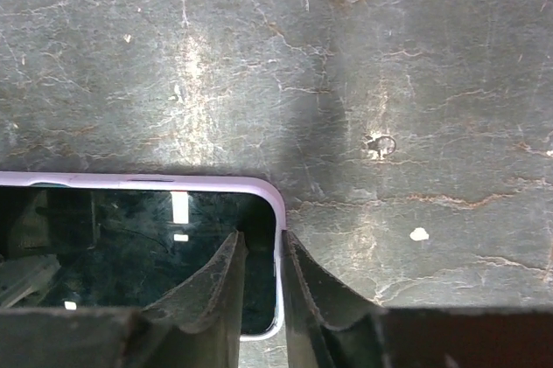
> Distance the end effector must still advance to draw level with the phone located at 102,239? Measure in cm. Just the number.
0.8
